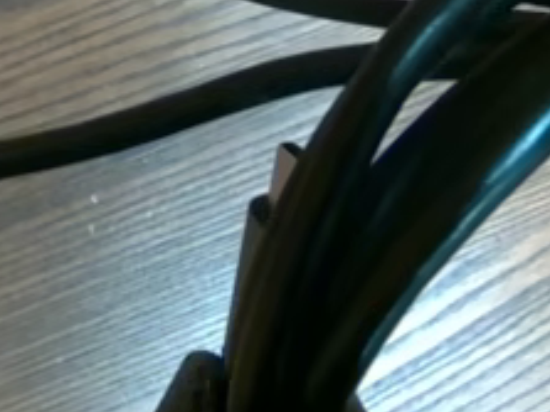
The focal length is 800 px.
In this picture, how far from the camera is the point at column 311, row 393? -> 8.4 cm
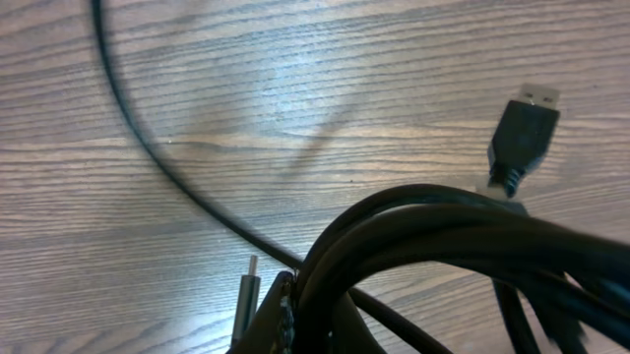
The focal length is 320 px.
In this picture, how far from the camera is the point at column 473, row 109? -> 31.4 cm
